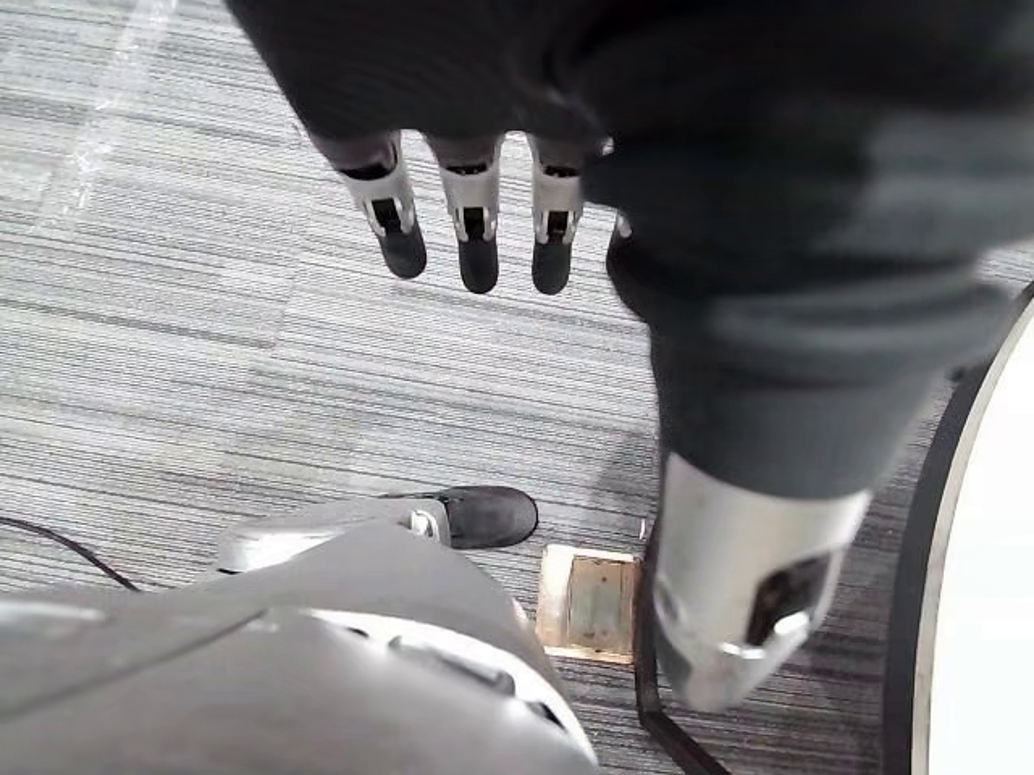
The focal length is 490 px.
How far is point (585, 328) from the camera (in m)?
0.60
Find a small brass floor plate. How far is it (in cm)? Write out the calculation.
Position in the image: (587, 585)
Edges: (538, 599), (633, 608)
Span in pixels = √((633 - 538)² + (608 - 599)²) = 95 px
Physical span ≈ 10.4 cm
Depth = focal length × physical span / span in pixels = 490 × 10.4 / 95 = 53.6 cm
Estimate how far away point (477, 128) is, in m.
0.09
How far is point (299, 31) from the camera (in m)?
0.06
